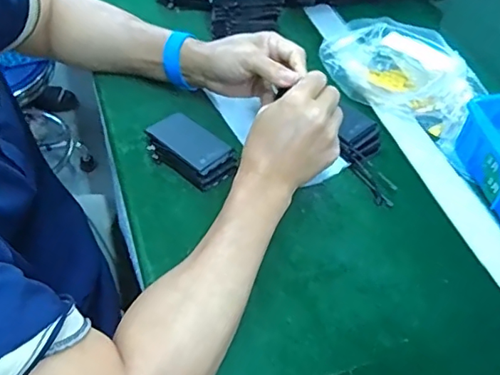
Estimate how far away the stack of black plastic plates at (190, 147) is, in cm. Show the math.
Opposite edges: (151, 124), (227, 176)
True size: about 9.3 cm
Size in pixels = sqrt((227 - 151)^2 + (176 - 124)^2) = 92 px
Focal length: about 520 px
Depth = focal length * true size / size in pixels = 520 * 9.3 / 92 = 52.6 cm
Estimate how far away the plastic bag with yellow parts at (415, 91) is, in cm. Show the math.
Opposite edges: (325, 37), (470, 178)
True size: about 22.5 cm
Size in pixels = sqrt((470 - 325)^2 + (178 - 37)^2) = 202 px
Depth = focal length * true size / size in pixels = 520 * 22.5 / 202 = 57.9 cm
